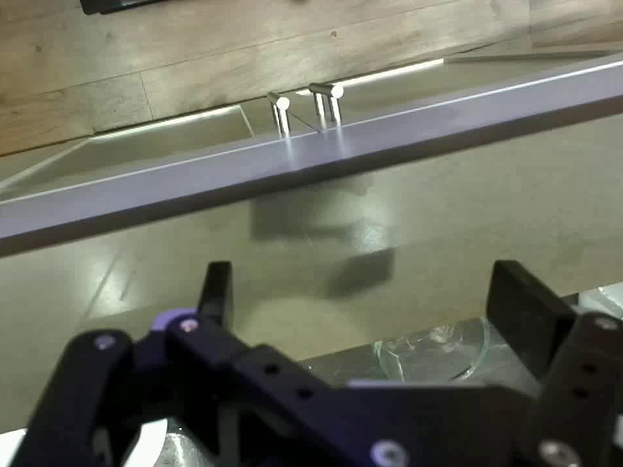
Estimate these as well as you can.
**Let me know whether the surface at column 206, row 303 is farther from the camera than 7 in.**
Nope

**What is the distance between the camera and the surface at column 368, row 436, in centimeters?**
Somewhere near 7.5 cm.

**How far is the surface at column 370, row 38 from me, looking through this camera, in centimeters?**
About 120.7 cm from the camera.

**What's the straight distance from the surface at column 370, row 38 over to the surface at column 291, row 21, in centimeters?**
Looks like 20.6 cm.

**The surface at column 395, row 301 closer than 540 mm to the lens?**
Yep

